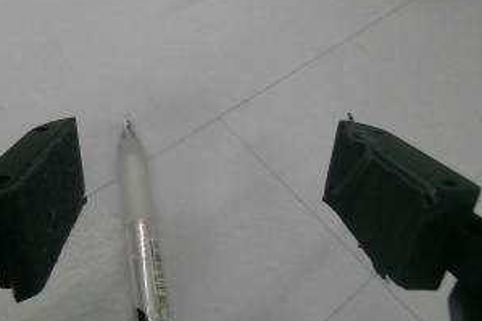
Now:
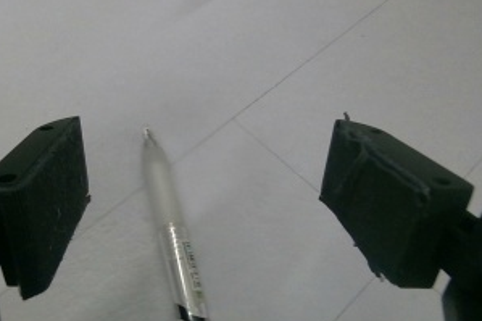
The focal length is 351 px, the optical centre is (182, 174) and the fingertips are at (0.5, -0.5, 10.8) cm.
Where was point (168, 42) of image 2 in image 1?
[160, 37]
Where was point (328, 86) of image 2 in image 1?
[322, 92]
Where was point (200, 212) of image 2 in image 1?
[175, 210]
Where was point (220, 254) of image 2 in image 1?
[189, 257]
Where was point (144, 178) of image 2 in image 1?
[118, 170]
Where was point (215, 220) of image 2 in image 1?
[188, 220]
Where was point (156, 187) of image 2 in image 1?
[129, 180]
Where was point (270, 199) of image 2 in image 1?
[249, 203]
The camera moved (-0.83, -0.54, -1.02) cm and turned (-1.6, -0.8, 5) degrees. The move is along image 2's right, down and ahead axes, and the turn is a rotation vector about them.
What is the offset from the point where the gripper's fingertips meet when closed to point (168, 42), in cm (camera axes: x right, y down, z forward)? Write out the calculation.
In image 1: (160, 37)
Lens distortion: small
With the camera's turn undone = (160, 37) rotated by (1.6, 0.8, -5) degrees = (152, 28)
Parallax in x = 152 - 168 = -16 px
Pixels from centre = 152 - 182 = -30 px
Depth = (focal length * move right - pixels from centre * move ahead) / parallax = (351 * (-0.83) - (-30) * (-1.02)) / (-16) = (-291.33 - 30.6) / (-16) = -321.93 / (-16) = 20.1 cm
Right of the camera = (x - centre x) * depth / focal length = (168 - 182) * 20.1 / 351 = -0.8 cm
Down from the camera = (y - centre y) * depth / focal length = (42 - 174) * 20.1 / 351 = -7.6 cm
Offset = (right, down, depth) - fingertips = (-0.8, -7.6, 20.1) - (0.5, -0.5, 10.8) = (-1.3, -7.1, 9.3) cm
Between the fingers? no
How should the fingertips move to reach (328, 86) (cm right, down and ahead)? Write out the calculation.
In image 1: (322, 92)
Lens distortion: small
With the camera's turn undone = (322, 92) rotated by (1.6, 0.8, -5) degrees = (321, 69)
Parallax in y = 69 - 86 = -17 px
Pixels from centre = 69 - 174 = -105 px
Depth = (focal length * move down - pixels from centre * move ahead) / parallax = (351 * (-0.54) - (-105) * (-1.02)) / (-17) = (-189.54 - 107.1) / (-17) = -296.64 / (-17) = 17.4 cm
Right of the camera = (x - centre x) * depth / focal length = (328 - 182) * 17.4 / 351 = 7.2 cm
Down from the camera = (y - centre y) * depth / focal length = (86 - 174) * 17.4 / 351 = -4.4 cm
Offset = (right, down, depth) - fingertips = (7.2, -4.4, 17.4) - (0.5, -0.5, 10.8) = (6.7, -3.9, 6.6) cm
Between the fingers? no
